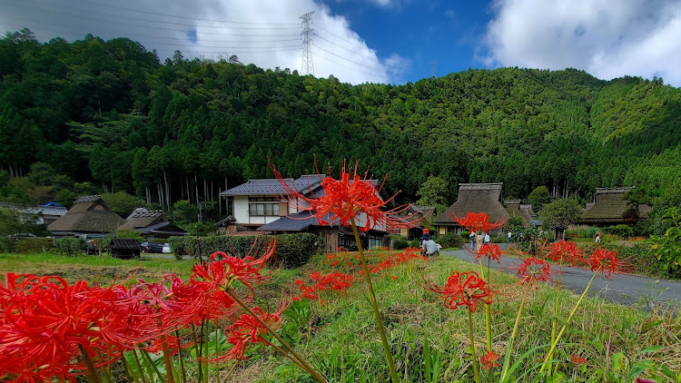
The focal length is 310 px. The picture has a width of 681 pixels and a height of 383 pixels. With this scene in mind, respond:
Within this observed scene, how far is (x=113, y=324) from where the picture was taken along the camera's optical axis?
0.62 metres

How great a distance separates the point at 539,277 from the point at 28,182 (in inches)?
1773

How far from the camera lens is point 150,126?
4775cm

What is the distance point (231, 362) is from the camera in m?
2.86

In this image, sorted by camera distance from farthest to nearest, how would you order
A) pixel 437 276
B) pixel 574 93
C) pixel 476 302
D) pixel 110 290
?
1. pixel 574 93
2. pixel 437 276
3. pixel 476 302
4. pixel 110 290

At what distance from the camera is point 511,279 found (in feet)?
17.0

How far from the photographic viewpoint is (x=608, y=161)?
50.7 m

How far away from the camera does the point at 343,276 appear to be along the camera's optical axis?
4.48 m

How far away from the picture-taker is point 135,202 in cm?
3603

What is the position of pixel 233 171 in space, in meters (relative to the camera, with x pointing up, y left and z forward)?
(2.78, 14.51, 42.09)

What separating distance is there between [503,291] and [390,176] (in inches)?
1845

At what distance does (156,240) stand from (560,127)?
79535mm

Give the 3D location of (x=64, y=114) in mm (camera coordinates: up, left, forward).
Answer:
(11016, 39565, 44438)

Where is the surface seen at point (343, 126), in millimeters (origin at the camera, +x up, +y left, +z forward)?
(12697, -622, 60531)

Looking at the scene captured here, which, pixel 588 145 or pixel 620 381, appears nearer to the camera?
pixel 620 381

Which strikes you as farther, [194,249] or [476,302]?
[194,249]

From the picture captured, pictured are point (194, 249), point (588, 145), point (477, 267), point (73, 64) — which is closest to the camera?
point (477, 267)

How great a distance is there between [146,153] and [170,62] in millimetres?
35865

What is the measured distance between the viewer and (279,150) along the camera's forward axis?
48.4m

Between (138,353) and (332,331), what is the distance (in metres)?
1.62

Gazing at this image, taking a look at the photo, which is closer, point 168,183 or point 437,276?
point 437,276

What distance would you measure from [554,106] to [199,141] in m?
79.3

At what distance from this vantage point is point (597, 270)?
1737 millimetres
